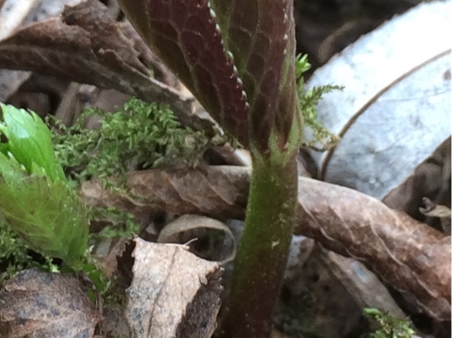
[INFO] the emerging plant shoot @ 209,8 z distance from camera (centimeters): 9.9
[INFO] the spot at pixel 339,126 vs the dry brown leaf @ 170,316 closest: dry brown leaf @ 170,316
[INFO] the spot at pixel 191,125 depth (from camera) (centimeters): 12.8
[INFO] camera proximity the small green shoot @ 35,190 vs the spot at pixel 308,288: small green shoot @ 35,190
[INFO] the green plant stem range from camera (centimeters): 11.6
[INFO] distance between the green plant stem @ 256,280 and the small green shoot @ 35,190 (centimeters): 2.8
[INFO] camera range to the spot at pixel 343,135 (centimeters): 13.5
[INFO] range the spot at pixel 343,135 to the dry brown leaf @ 170,316 (centimeters): 3.7
